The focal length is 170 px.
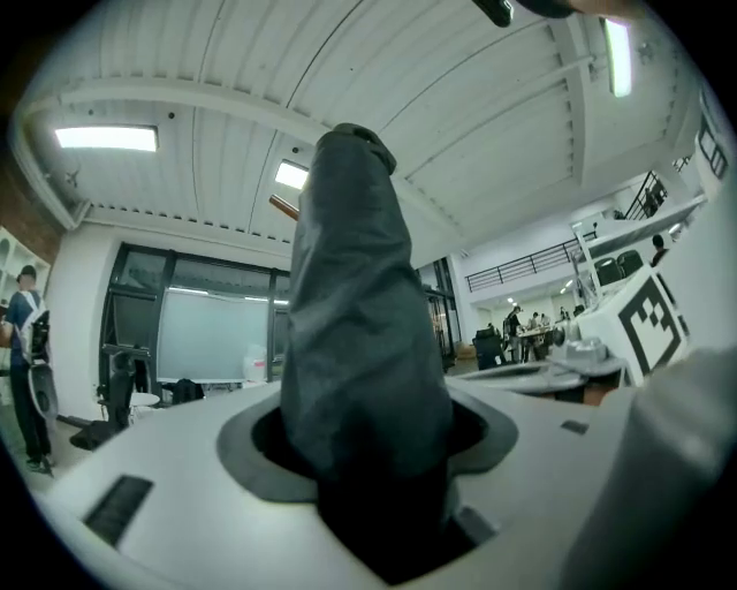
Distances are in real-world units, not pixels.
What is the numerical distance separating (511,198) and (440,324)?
455.6 centimetres

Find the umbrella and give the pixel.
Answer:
(357, 335)

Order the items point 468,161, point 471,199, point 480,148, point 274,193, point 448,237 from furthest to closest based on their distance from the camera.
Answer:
point 448,237 > point 471,199 > point 274,193 > point 468,161 > point 480,148

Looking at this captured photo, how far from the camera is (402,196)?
5.032 ft

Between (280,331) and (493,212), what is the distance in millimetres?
3552

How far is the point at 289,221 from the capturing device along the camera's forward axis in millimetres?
2011

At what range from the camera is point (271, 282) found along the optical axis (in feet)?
8.332

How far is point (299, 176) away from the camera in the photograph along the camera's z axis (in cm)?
106.2

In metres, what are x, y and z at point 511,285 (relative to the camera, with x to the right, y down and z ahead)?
(6.001, -0.399, 5.926)

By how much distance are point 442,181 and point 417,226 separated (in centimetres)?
79.1

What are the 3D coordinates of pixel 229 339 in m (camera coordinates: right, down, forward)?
(-1.842, 0.603, 1.966)

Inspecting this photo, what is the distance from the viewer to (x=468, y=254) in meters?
7.132

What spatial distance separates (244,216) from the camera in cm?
176.2

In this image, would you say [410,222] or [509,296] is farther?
[509,296]

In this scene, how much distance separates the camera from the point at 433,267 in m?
6.429

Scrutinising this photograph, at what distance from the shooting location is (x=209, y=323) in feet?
6.060

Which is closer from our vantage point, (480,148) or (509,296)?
(480,148)

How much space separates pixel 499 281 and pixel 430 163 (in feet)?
22.997
